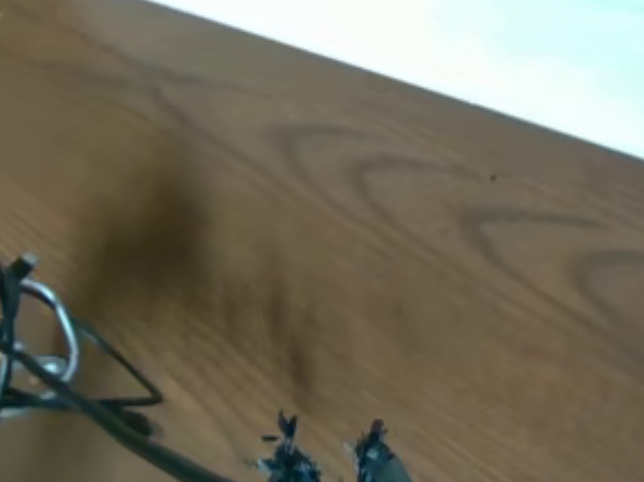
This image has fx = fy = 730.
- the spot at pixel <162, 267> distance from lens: 63.0 cm
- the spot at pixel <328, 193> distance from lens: 62.0 cm
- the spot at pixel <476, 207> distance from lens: 56.9 cm
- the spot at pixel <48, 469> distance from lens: 55.2 cm
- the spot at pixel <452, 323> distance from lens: 52.0 cm
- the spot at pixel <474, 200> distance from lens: 57.2 cm
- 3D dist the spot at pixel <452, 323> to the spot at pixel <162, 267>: 25.8 cm
